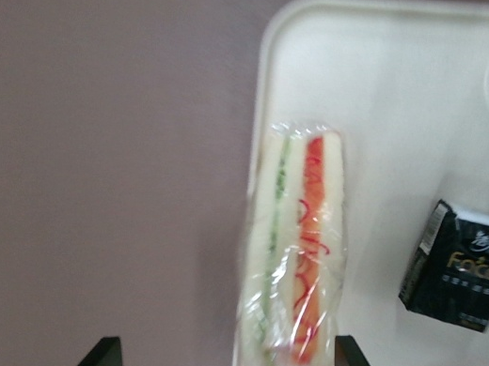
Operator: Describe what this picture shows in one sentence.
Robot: A sandwich in clear plastic wrap and a small black packet lie on a white tray, which rests on a plain brownish-grey surface.
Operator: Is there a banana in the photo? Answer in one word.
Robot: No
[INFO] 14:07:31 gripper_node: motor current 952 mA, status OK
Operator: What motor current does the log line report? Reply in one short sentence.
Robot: The log reports a motor current of 952 mA.
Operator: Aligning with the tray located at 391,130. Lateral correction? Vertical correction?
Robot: 3.9 inches to the right, then 3.8 inches up.
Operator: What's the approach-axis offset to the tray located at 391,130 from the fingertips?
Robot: 3.6 inches.
